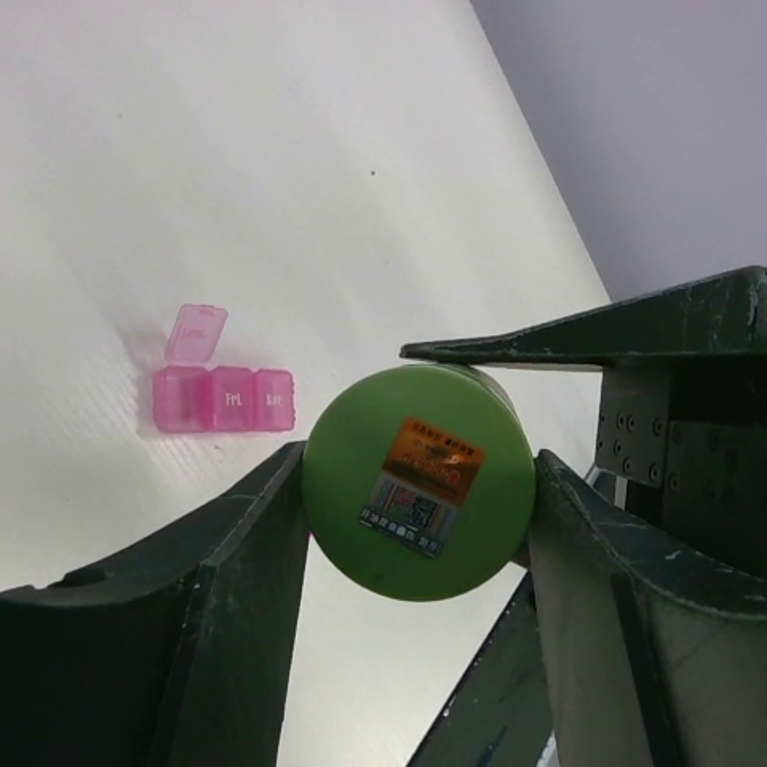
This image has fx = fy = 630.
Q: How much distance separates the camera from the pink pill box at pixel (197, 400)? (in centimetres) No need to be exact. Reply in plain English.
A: The pink pill box at pixel (197, 400) sits 37 cm from the camera.
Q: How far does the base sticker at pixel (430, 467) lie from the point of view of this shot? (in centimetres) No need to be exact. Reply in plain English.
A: The base sticker at pixel (430, 467) has a depth from the camera of 13 cm.
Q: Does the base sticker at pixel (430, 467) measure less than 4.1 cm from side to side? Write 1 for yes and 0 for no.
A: 1
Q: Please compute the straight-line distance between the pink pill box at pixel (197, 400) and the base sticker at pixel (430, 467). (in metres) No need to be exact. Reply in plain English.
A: As the crow flies, the pink pill box at pixel (197, 400) to the base sticker at pixel (430, 467) is 0.28 m.
